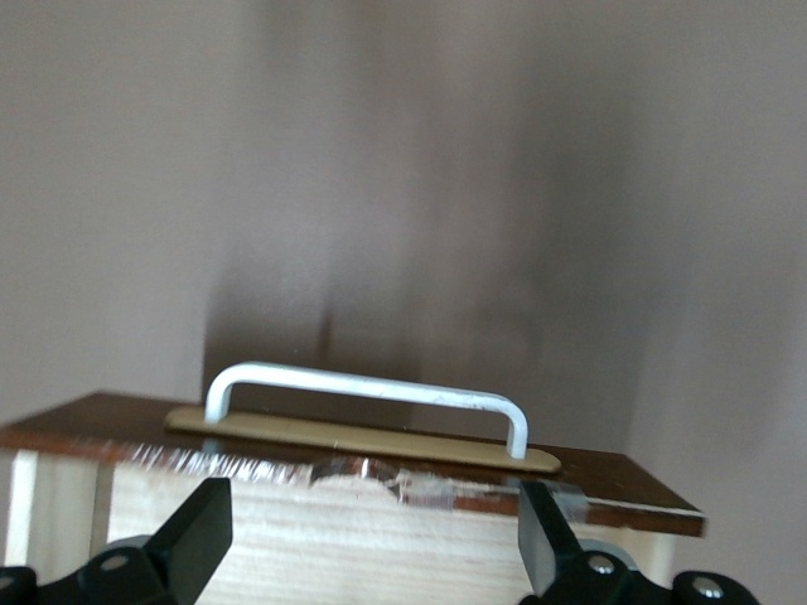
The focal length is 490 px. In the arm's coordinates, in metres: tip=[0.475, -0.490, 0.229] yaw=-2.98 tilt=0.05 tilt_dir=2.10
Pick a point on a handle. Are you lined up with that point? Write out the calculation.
Handle: at (366, 391)
Spot straight below the gripper: (385, 396)
Offset right in the image: about -0.011 m
Offset up in the image: about 0.003 m
Image right, in the arm's axes = (cos(yaw), sin(yaw)) = (cos(-2.98), sin(-2.98)) = (-0.987, -0.161)
Image up, in the arm's axes = (-sin(yaw), cos(yaw)) = (0.161, -0.987)
Move = offset right * image right + offset up * image up = -0.011 * (-0.987, -0.161) + 0.003 * (0.161, -0.987) = (0.011, -0.001) m
Target = tip + move = (0.475, -0.490) + (0.011, -0.001) = (0.486, -0.491) m
Distance to move = sqrt(0.011^2 + (-0.001)^2) = 0.011 m
Lined up (within 0.02 m)? 0.011 < 0.02, so yes
